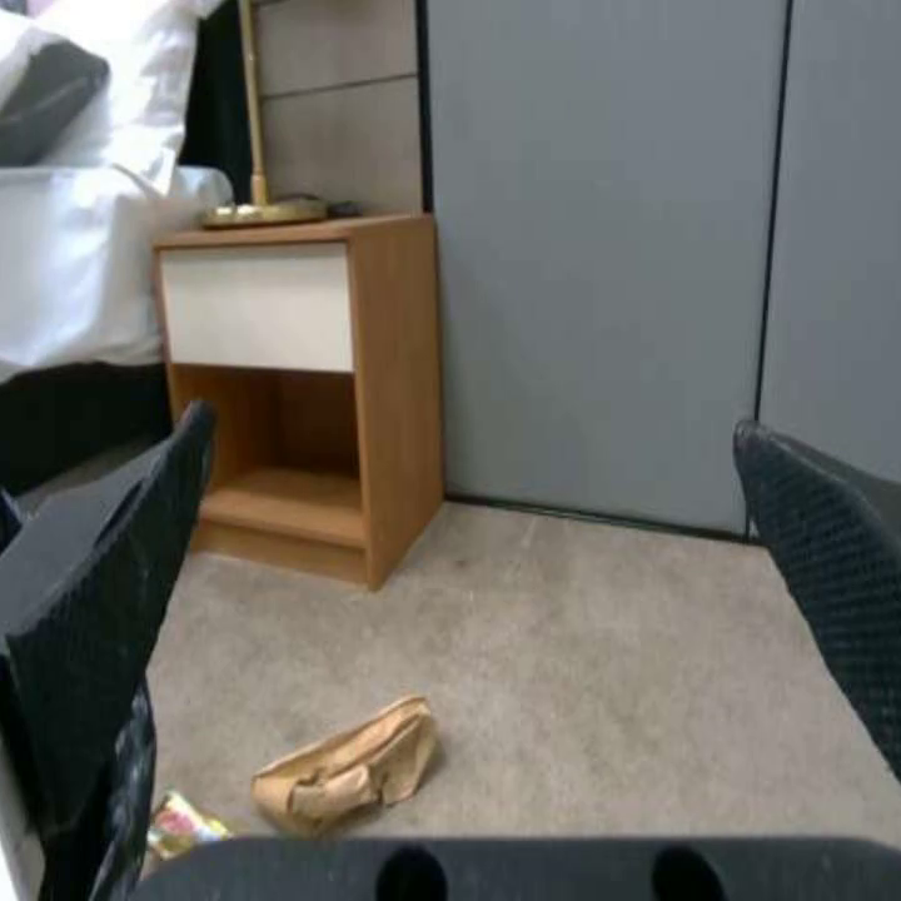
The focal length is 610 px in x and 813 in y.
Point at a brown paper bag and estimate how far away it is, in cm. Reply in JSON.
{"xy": [374, 761], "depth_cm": 62.1}
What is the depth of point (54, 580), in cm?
8.0
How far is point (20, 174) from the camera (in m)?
0.843
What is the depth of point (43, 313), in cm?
85.9
